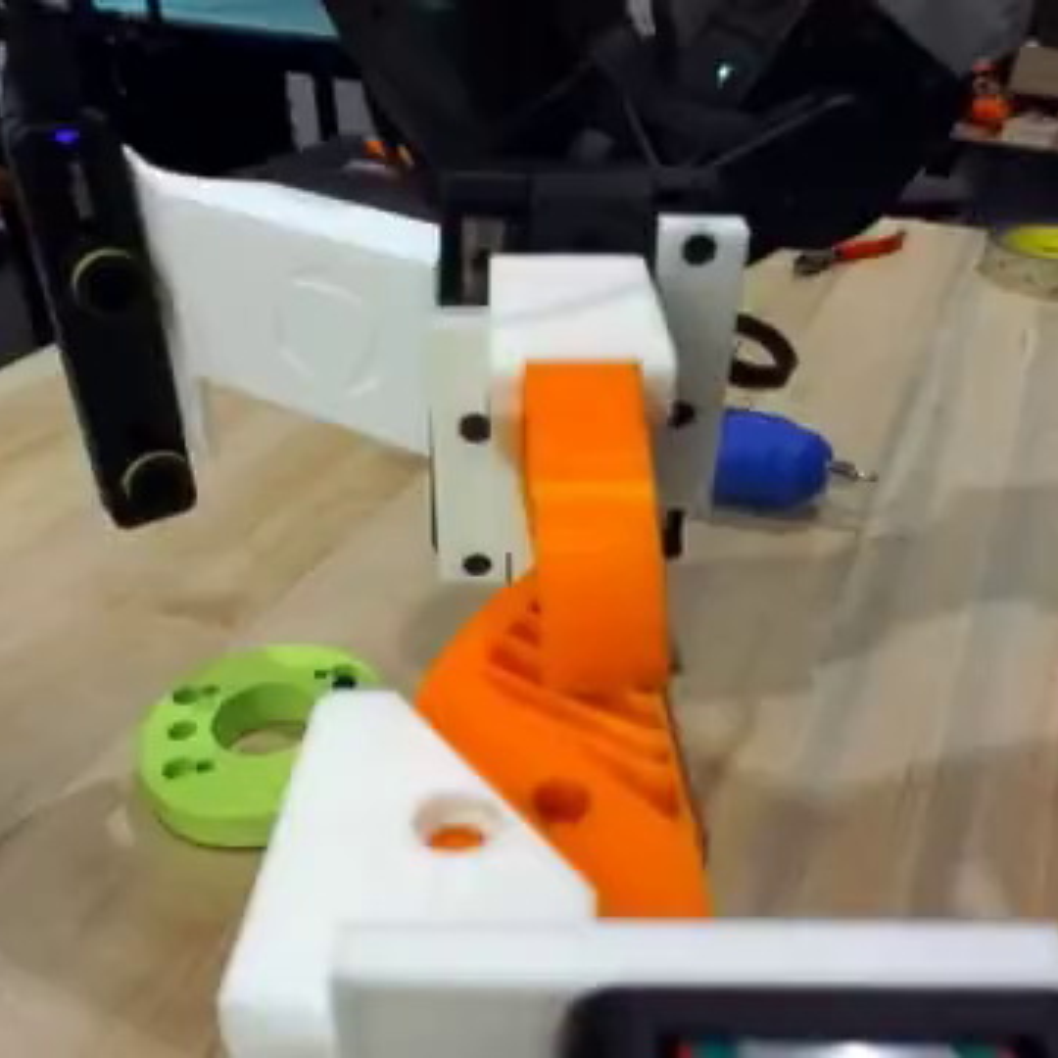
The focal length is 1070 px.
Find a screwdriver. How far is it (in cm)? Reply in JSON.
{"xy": [777, 465], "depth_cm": 50.8}
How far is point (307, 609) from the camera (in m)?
0.469
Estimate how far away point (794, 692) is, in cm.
42.4
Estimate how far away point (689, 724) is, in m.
0.408
